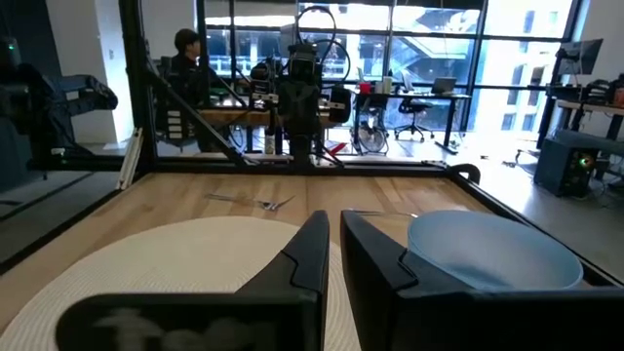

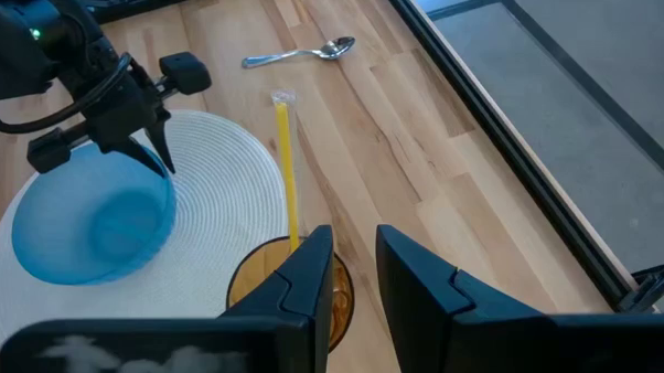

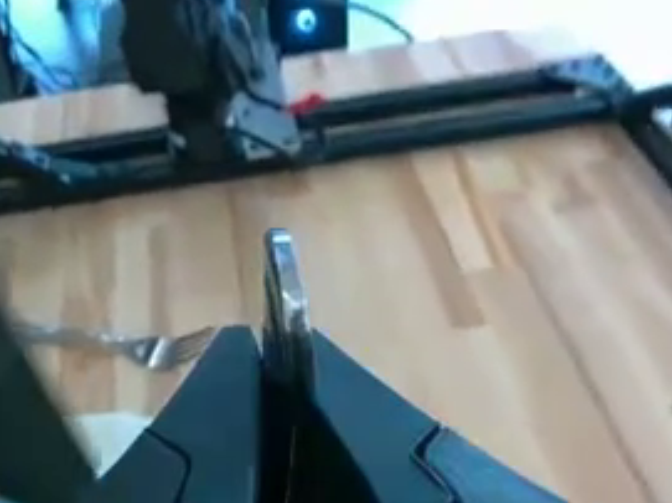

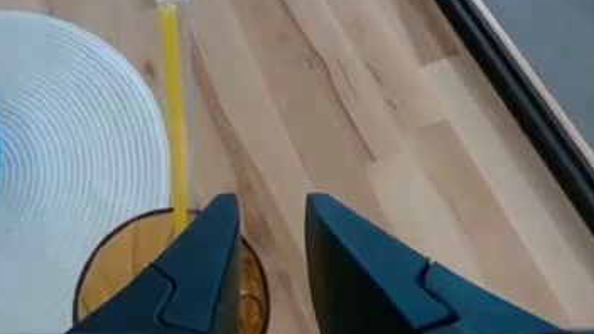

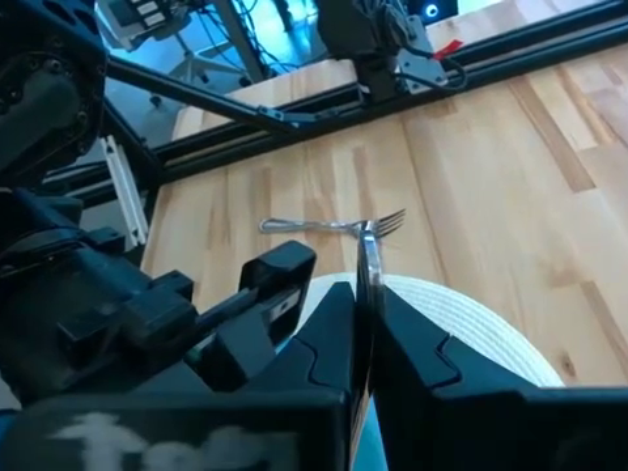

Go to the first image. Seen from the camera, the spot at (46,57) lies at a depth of 287 cm.
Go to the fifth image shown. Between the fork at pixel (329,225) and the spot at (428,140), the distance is 16 cm.
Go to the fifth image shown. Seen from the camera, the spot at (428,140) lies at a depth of 52 cm.
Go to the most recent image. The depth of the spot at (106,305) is 13 cm.
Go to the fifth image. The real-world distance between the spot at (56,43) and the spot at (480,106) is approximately 48 cm.
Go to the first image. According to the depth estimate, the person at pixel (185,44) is 192 cm from the camera.
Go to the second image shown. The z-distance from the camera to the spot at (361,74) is 55 cm.
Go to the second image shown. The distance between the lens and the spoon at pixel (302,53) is 57 cm.
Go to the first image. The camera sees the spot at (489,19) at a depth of 411 cm.
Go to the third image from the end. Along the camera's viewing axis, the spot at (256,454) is 7 cm out.
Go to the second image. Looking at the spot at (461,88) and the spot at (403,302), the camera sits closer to the spot at (403,302).
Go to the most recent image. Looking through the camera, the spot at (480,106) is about 52 cm away.
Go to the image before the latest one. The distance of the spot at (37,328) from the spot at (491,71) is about 42 cm.
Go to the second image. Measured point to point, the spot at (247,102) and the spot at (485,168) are 34 cm apart.
